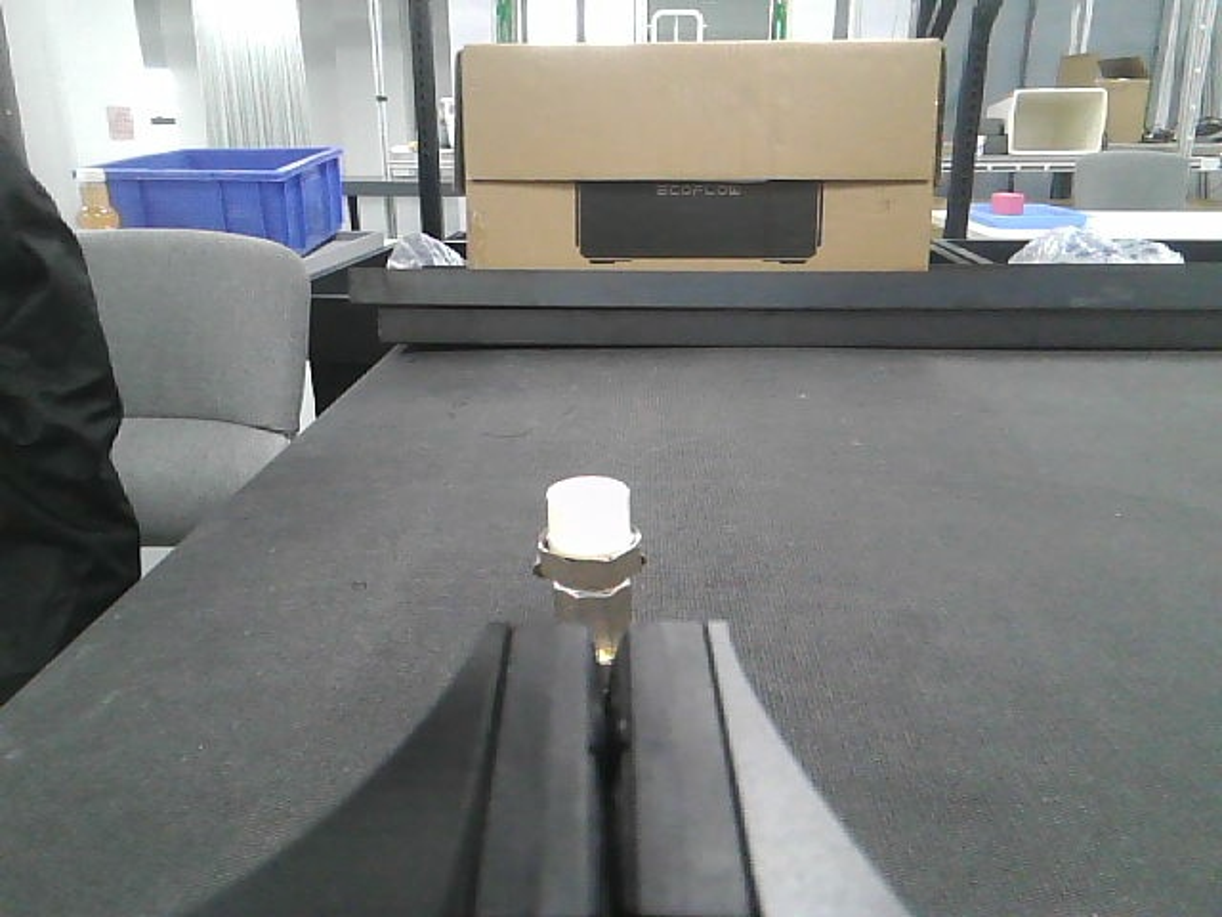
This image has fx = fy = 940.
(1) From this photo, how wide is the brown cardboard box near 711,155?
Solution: 8.4 inches
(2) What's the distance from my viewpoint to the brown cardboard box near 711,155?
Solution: 36.8 inches
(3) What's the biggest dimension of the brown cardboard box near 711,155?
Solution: 18.4 inches
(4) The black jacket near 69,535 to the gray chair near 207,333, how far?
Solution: 22.2 inches
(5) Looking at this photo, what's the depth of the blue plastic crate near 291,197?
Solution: 65.9 inches
